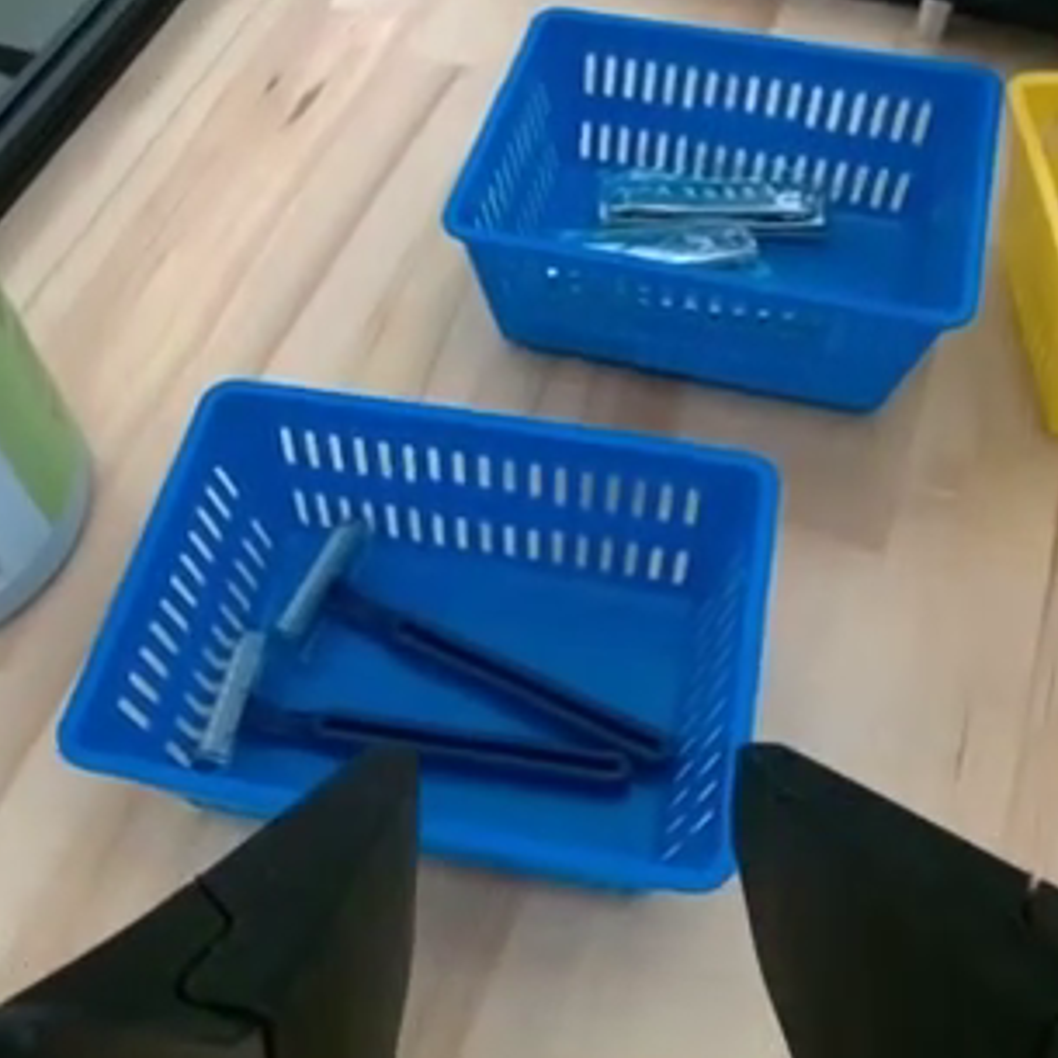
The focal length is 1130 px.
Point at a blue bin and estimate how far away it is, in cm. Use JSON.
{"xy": [629, 91], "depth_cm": 38.6}
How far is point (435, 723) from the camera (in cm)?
30.9
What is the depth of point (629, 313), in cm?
34.1
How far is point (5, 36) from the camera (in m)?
1.963
